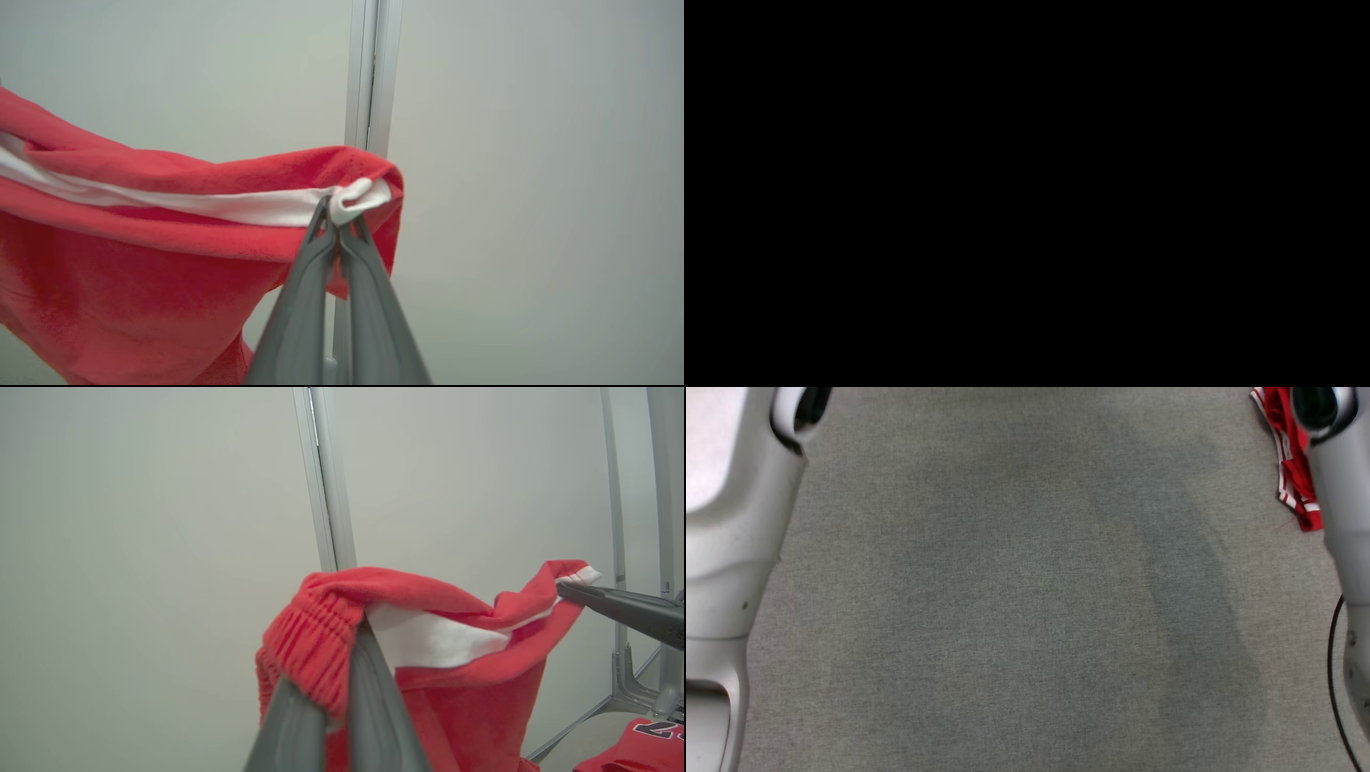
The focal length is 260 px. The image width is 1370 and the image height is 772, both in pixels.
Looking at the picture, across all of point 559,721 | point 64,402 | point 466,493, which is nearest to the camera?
point 64,402

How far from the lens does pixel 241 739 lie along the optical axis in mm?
412

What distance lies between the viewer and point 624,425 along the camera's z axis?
0.738 meters

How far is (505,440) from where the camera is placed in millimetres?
613

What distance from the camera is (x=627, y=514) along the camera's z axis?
0.786m

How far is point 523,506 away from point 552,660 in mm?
431

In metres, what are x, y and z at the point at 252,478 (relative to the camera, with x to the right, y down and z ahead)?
(-0.138, -0.145, 0.410)

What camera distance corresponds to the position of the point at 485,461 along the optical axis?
1.936 feet

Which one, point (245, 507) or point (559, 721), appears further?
point (559, 721)

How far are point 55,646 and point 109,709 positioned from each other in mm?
110

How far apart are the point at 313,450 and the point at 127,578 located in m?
0.340

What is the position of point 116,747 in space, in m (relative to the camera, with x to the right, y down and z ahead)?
(-0.314, 0.249, 0.350)

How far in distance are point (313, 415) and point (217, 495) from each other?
214 mm

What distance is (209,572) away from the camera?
390mm

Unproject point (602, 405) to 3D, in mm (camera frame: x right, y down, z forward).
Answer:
(833, -525, 777)

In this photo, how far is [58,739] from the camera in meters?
0.324

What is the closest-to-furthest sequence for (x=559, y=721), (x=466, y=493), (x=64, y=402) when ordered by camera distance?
(x=64, y=402), (x=466, y=493), (x=559, y=721)

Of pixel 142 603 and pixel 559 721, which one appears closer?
pixel 142 603

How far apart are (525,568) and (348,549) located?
49.0 cm

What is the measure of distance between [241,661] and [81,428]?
387 mm

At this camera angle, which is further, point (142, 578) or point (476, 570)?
point (476, 570)

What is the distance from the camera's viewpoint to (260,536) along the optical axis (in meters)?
0.417

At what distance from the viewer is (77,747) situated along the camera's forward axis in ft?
1.090
